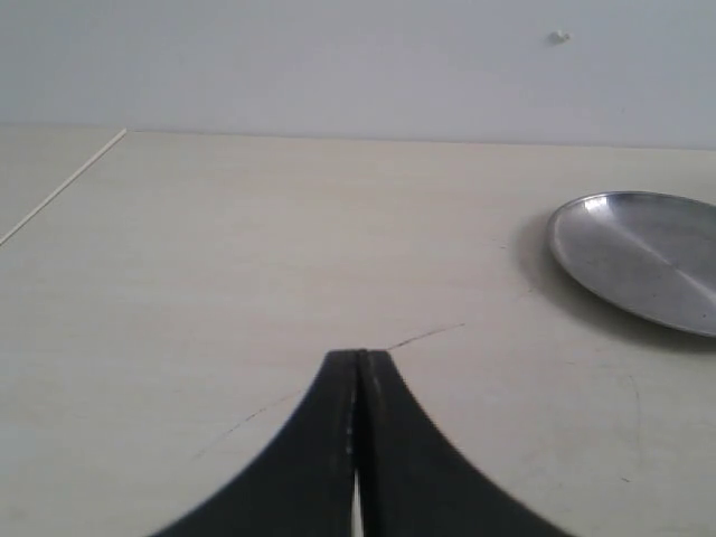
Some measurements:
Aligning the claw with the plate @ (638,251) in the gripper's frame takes 23.8 cm right and 10.0 cm down.
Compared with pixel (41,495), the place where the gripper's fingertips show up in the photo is higher.
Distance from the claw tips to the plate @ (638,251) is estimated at 42.6 cm.
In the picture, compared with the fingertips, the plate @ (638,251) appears higher.
